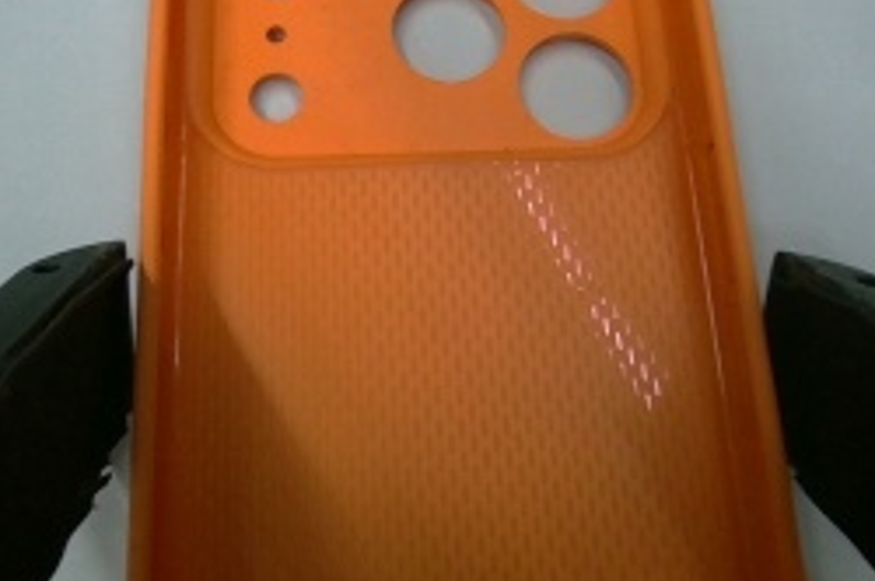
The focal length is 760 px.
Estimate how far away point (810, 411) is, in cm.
7.8
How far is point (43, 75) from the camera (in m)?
0.115
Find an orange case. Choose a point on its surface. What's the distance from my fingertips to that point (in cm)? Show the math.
Where the fingertips would meet: at (427, 272), depth: about 11.2 cm
Orange case: at (439, 243), depth: about 9.3 cm
Ahead = object depth - fingertip depth = 9.3 - 11.2 = -1.9 cm
Right of the fingertips: about 0.0 cm
Down from the fingertips: about -0.5 cm
Distance = sqrt(ahead^2 + right^2 + down^2) = sqrt((-1.9)^2 + 0.0^2 + (-0.5)^2) = 2.0 cm
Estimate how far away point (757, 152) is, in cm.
11.1
